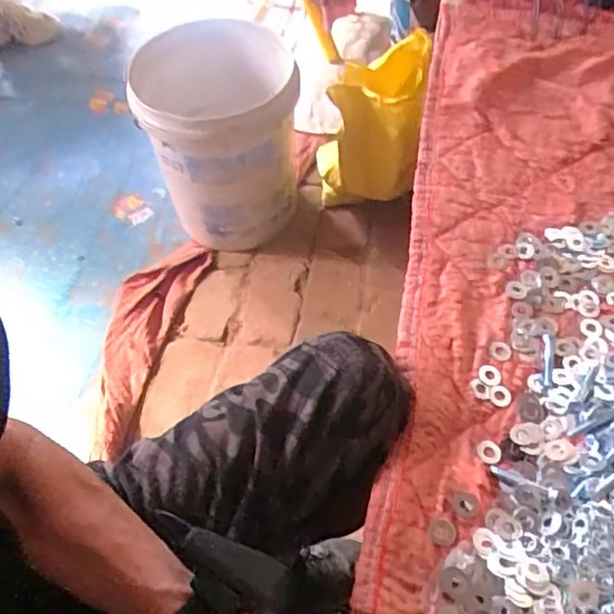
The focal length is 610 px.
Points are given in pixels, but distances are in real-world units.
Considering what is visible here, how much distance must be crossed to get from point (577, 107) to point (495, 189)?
0.556 feet

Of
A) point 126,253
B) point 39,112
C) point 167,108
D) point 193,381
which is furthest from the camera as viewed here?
point 39,112

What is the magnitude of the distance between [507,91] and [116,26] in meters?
0.973

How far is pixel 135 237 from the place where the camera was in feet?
3.839

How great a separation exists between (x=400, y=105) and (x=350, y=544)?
0.668 meters

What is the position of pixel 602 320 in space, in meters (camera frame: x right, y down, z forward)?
(0.294, 0.013, 0.603)

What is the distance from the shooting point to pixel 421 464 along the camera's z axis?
20.38 inches

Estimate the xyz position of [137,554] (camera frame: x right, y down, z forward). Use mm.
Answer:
(-115, 168, 411)

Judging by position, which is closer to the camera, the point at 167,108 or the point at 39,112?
the point at 167,108

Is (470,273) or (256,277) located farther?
(256,277)

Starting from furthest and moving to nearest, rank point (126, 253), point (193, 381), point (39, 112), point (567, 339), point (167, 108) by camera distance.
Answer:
point (39, 112), point (126, 253), point (193, 381), point (167, 108), point (567, 339)

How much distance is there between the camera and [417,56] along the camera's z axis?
982mm

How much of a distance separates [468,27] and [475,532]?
0.621 meters

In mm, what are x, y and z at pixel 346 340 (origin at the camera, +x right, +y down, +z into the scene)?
(35, 30, 532)

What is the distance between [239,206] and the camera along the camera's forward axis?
103.4 cm

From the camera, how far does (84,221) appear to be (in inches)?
46.40

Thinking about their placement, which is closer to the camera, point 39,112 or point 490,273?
point 490,273

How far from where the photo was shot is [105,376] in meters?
1.050

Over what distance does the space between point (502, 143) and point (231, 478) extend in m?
0.498

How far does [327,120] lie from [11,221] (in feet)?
2.177

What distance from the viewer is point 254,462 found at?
0.492 meters

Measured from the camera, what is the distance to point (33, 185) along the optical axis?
1.214 m

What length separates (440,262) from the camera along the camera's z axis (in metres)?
0.644
